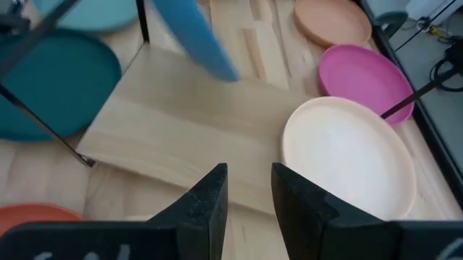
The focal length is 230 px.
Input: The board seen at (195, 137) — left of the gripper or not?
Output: yes
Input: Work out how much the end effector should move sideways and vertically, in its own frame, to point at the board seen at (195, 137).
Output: left: 5.7 cm and down: 6.1 cm
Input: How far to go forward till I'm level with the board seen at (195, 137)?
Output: 19.0 cm
